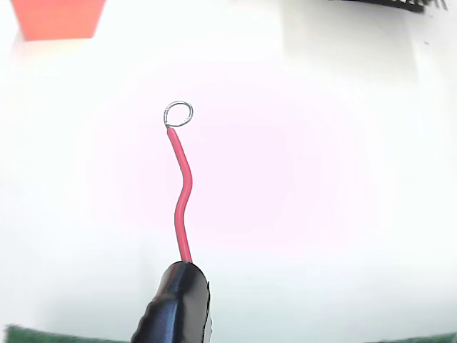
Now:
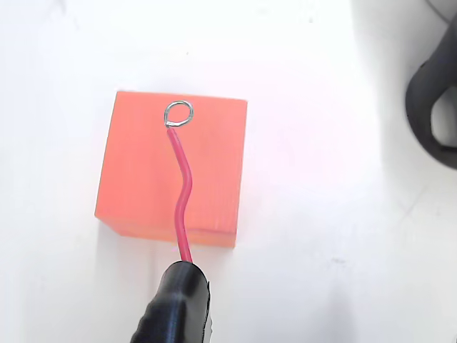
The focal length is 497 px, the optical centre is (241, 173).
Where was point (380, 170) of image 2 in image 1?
out of view
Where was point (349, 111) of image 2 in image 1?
out of view
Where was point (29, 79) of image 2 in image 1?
out of view
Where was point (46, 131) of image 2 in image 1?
out of view
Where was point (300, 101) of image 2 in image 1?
out of view
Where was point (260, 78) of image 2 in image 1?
out of view
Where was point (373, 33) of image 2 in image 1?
out of view
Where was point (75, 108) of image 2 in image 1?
out of view
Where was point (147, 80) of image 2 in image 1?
out of view
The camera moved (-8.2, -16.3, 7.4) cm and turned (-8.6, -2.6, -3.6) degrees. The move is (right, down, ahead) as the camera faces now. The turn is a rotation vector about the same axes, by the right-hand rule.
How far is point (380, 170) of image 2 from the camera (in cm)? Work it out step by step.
In image 1: out of view, so can't triangulate
Estimated depth ~ 21.7 cm
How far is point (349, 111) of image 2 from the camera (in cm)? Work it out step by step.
In image 1: out of view, so can't triangulate
Estimated depth ~ 22.5 cm
